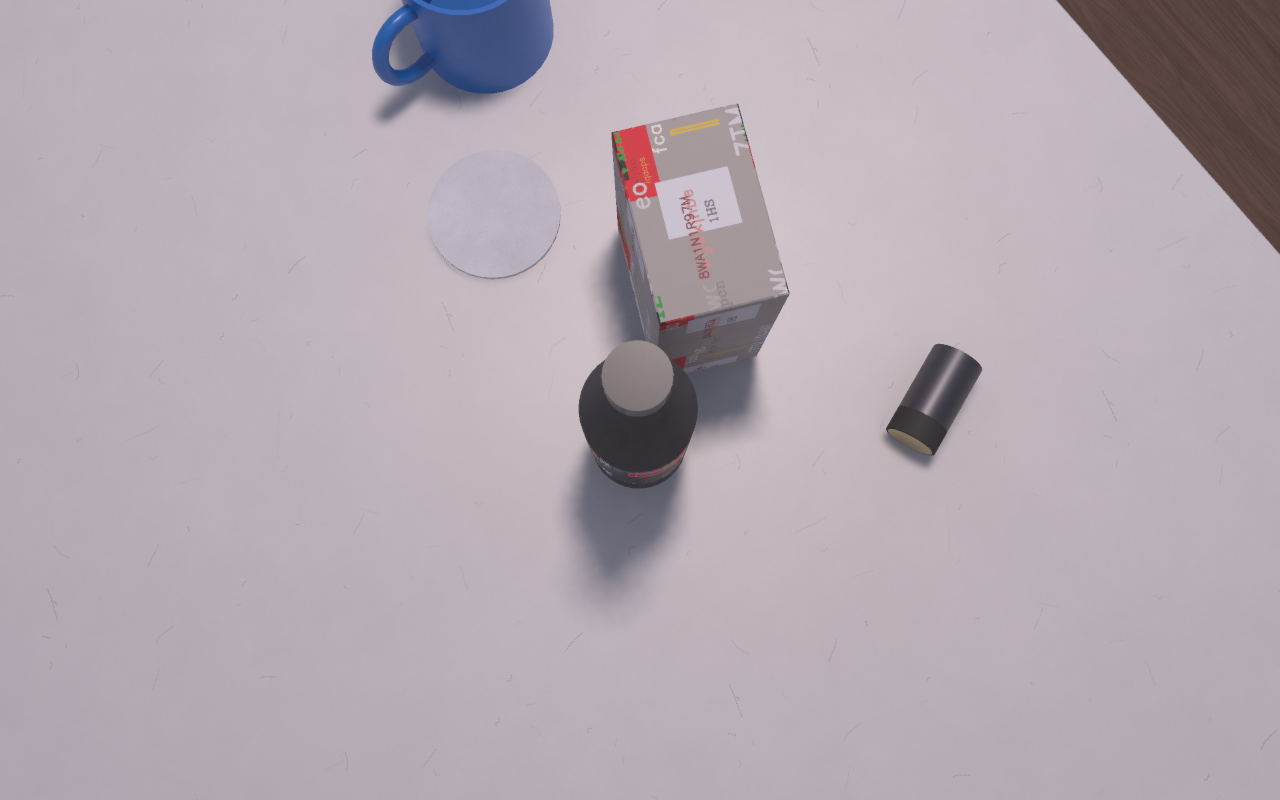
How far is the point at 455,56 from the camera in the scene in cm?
67.3

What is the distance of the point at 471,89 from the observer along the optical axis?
0.718 metres

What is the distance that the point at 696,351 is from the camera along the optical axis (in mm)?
628

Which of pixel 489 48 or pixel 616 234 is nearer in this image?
pixel 489 48

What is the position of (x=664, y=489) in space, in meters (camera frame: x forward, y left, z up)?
(0.682, -0.015, -0.056)

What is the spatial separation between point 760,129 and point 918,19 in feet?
0.431

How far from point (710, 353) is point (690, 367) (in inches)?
1.30

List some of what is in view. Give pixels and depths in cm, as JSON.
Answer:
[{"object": "box", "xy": [697, 237], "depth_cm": 54.1}, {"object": "coaster", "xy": [494, 214], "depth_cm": 70.5}]

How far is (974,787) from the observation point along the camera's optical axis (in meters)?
0.654

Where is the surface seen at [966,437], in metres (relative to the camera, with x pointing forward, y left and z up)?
(0.686, -0.204, -0.023)

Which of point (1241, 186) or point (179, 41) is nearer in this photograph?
point (179, 41)

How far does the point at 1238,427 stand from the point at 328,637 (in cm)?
57.9

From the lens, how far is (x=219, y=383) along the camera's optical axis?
2.272ft

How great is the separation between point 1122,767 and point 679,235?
0.419m

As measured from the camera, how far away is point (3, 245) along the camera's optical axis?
0.707m

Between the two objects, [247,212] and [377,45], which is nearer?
[377,45]

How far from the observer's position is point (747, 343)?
642 millimetres

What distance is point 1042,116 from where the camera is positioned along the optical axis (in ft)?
2.359
